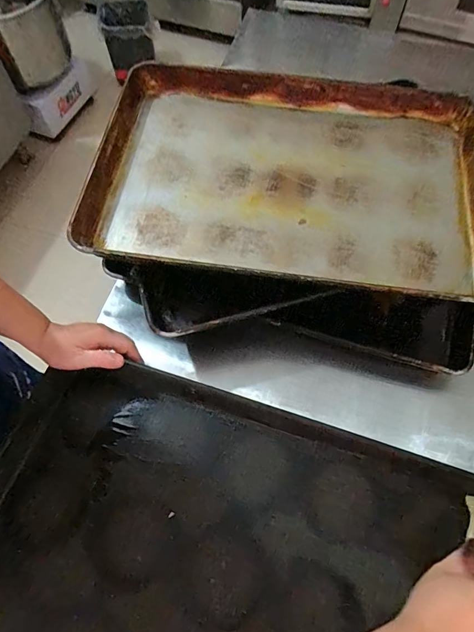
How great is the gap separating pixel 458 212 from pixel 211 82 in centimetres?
47.5

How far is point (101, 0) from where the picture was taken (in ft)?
7.374

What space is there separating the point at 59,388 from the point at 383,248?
0.508 meters

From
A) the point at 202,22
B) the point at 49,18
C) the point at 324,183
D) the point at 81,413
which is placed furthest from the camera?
the point at 202,22

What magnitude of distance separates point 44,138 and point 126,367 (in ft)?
6.066

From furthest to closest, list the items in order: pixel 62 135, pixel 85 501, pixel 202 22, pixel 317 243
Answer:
pixel 202 22
pixel 62 135
pixel 317 243
pixel 85 501

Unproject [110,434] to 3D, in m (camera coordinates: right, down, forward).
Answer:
(-0.168, 0.159, 0.518)

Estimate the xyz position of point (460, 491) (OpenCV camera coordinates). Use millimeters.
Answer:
(283, 222, 476)

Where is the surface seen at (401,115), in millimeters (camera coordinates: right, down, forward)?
(287, -345, 704)

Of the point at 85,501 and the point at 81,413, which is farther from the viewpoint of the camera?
the point at 81,413

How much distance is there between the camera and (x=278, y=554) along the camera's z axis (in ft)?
1.469

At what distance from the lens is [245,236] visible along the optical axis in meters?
0.610

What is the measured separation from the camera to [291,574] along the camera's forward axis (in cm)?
43.2

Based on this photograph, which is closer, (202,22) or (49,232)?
(49,232)

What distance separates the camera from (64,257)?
1963 millimetres

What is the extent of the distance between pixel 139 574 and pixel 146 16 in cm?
252.7

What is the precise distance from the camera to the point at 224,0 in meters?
2.140

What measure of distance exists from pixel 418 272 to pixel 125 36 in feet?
7.411

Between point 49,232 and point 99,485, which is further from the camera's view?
point 49,232

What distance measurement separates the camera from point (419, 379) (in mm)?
608

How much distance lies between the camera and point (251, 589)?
1.386 ft

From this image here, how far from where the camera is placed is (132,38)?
219.3 centimetres

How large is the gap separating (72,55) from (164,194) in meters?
1.901
